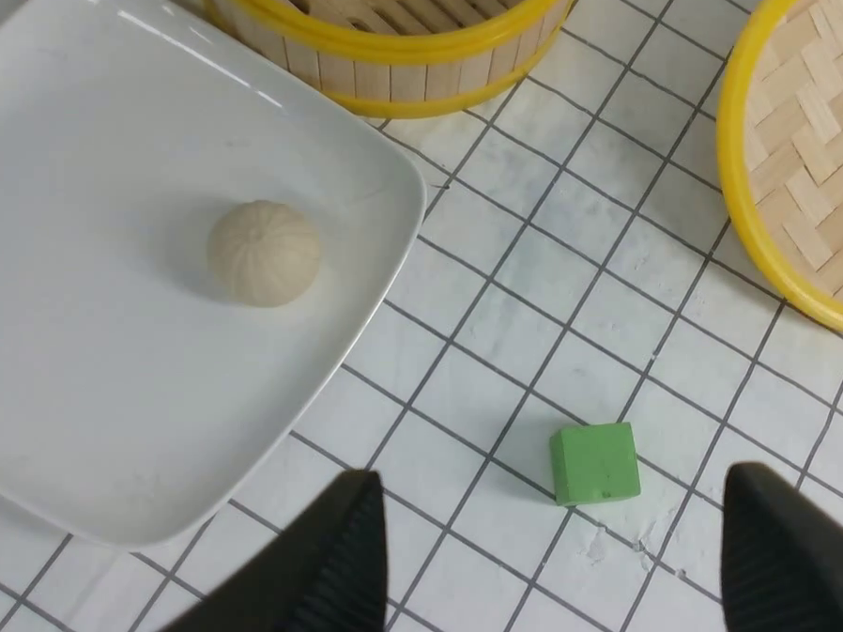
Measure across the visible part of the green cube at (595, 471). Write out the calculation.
Actual size ≈ 3.4 cm
Edge pixels: (590, 426), (599, 501)
Size in pixels = √((599 − 590)² + (501 − 426)²) = 76 px
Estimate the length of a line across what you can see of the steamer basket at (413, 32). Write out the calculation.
Actual size ≈ 17.2 cm
Edge pixels: (237, 36), (554, 36)
Size in pixels = 554 − 237 = 317 px
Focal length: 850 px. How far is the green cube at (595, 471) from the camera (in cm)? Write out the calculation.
Depth = focal length × actual size / size in pixels = 850 × 3.4 / 76 = 38.0 cm
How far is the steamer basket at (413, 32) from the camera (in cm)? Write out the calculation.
Depth = focal length × actual size / size in pixels = 850 × 17.2 / 317 = 46.1 cm
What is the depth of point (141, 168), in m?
0.44
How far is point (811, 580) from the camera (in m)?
0.08
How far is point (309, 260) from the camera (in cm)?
41.1
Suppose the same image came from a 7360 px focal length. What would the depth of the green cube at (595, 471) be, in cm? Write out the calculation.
Depth = focal length × actual size / size in pixels = 7360 × 3.4 / 76 = 329.3 cm
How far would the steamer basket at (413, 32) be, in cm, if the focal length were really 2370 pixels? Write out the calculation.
Depth = focal length × actual size / size in pixels = 2370 × 17.2 / 317 = 128.6 cm
